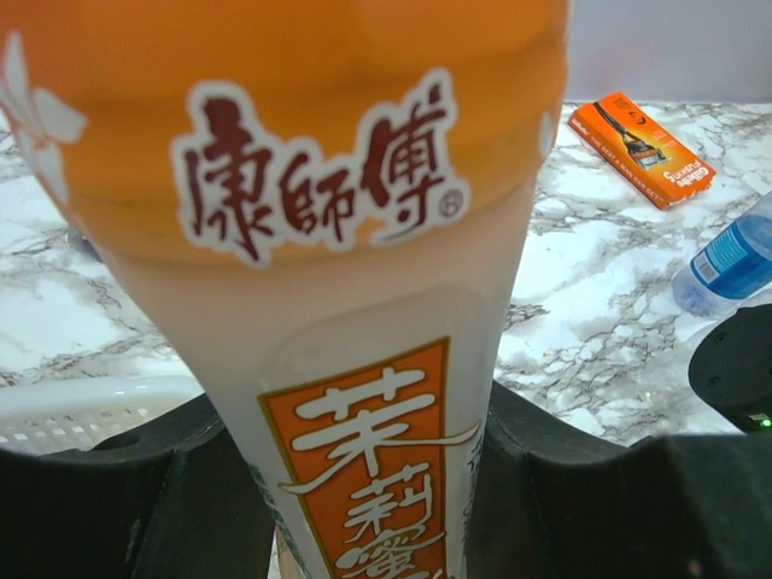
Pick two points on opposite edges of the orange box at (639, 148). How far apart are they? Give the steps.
Actual size: about 18.3 cm
Edge pixels: (589, 104), (693, 195)
Size in the image = sqrt((693 - 589)^2 + (195 - 104)^2) = 138 px
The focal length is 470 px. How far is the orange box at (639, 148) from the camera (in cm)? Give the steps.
Depth = focal length * actual size / size in the image = 470 * 18.3 / 138 = 62.3 cm
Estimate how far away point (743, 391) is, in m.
0.20
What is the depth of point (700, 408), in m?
0.46
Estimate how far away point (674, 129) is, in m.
0.68
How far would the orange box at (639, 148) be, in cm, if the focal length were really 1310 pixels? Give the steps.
Depth = focal length * actual size / size in the image = 1310 * 18.3 / 138 = 173.7 cm
